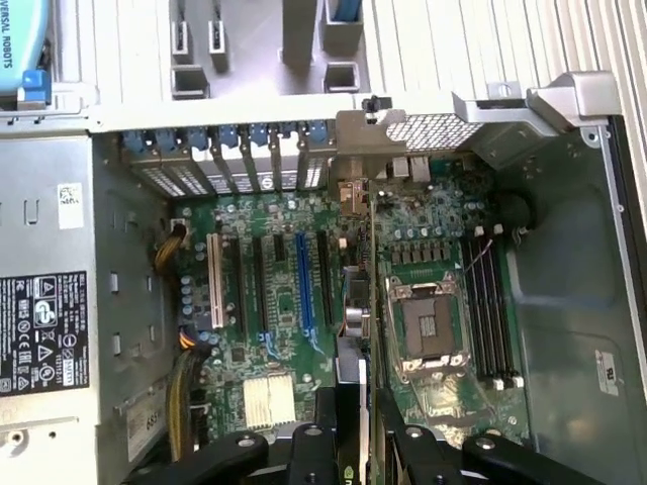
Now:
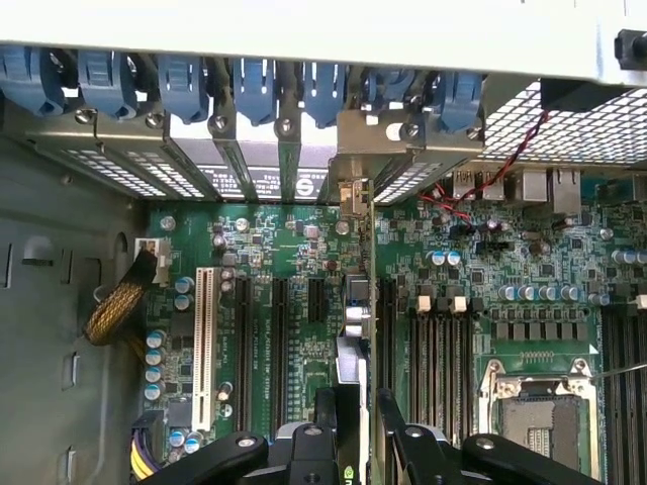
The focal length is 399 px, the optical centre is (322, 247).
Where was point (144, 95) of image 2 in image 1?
[180, 140]
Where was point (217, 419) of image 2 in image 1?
[227, 325]
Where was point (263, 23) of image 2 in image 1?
[228, 113]
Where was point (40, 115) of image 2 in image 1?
[138, 153]
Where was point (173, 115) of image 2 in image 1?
[193, 148]
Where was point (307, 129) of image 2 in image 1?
[254, 148]
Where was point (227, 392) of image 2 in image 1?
[231, 307]
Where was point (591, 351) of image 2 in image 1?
[456, 266]
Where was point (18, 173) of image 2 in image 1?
[125, 181]
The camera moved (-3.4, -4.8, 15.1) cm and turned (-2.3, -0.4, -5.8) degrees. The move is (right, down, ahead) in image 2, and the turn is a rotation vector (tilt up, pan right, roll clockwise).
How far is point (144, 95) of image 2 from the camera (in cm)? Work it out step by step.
Same point in image 1: (180, 140)
Lens distortion: small
Without the rotation = (180, 140) rotated by (2.3, 0.4, 5.8) degrees = (194, 109)
Shift in x = 194 - 144 = 50 px
Pixels from centre = 194 - 322 = -128 px
Depth = (focal length * move right - pixels from centre * move ahead) / shift = (399 * (-3.4) - (-128) * 15.1) / 50 = (-1356.6 - (-1932.8)) / 50 = 576.2 / 50 = 11.5 cm
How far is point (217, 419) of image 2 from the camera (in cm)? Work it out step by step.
Same point in image 1: (227, 325)
Lens distortion: small
Without the rotation = (227, 325) rotated by (2.3, 0.4, 5.8) degrees = (224, 299)
Shift in y = 299 - 419 = -120 px
Pixels from centre = 299 - 247 = 52 px
Depth = (focal length * move down - pixels from centre * move ahead) / shift = (399 * (-4.8) - 52 * 15.1) / (-120) = (-1915.2 - 785.2) / (-120) = -2700.4 / (-120) = 22.5 cm
